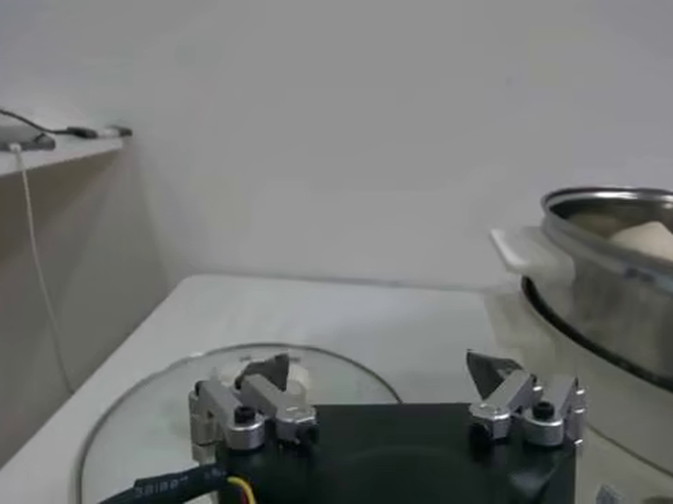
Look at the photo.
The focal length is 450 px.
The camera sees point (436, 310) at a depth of 0.658 m.
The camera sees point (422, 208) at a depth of 0.692 m.
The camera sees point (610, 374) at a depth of 0.271 m.
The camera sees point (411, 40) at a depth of 0.614 m.
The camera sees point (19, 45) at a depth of 0.666 m.
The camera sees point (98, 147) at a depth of 0.626 m.
